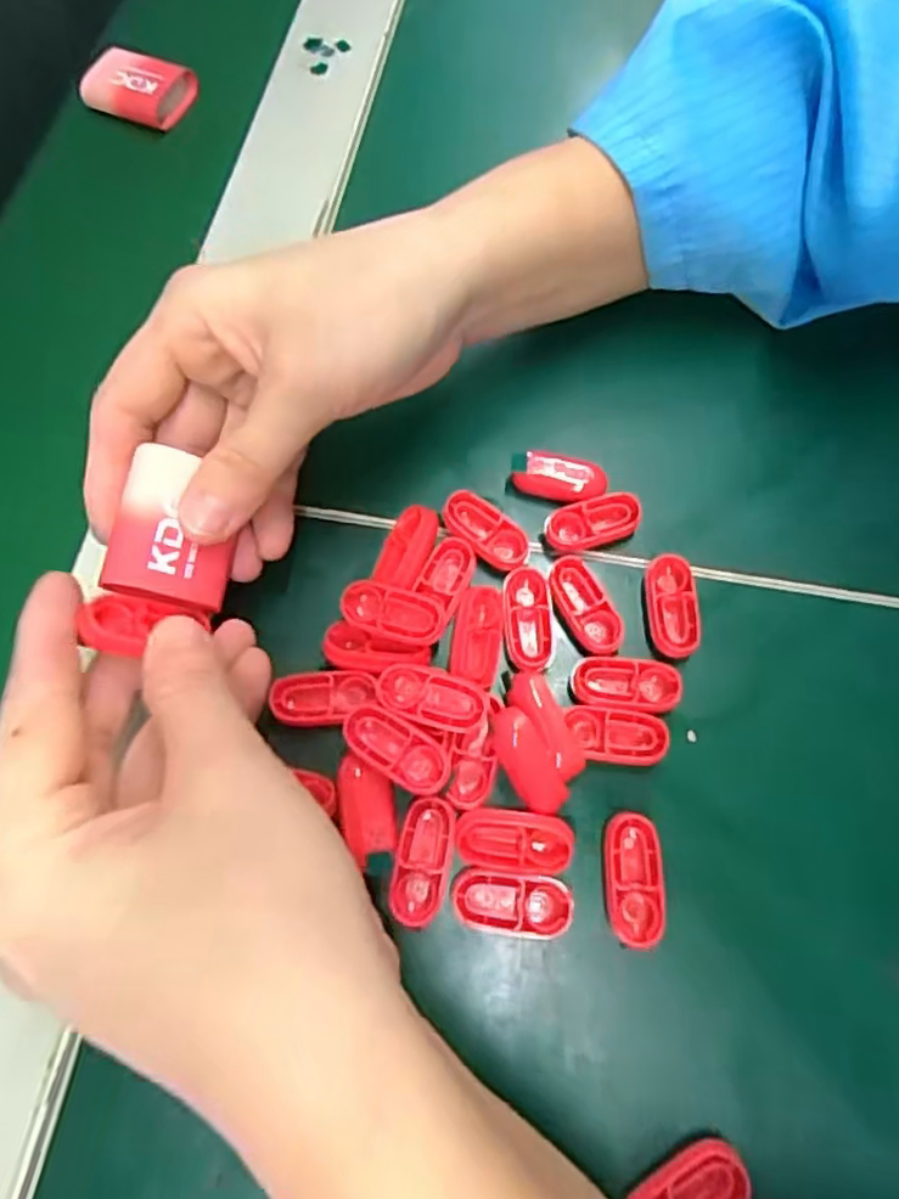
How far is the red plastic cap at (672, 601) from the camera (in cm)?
25.6
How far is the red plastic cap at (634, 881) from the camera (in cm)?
22.3
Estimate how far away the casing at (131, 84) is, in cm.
35.9
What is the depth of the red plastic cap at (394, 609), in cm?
24.3
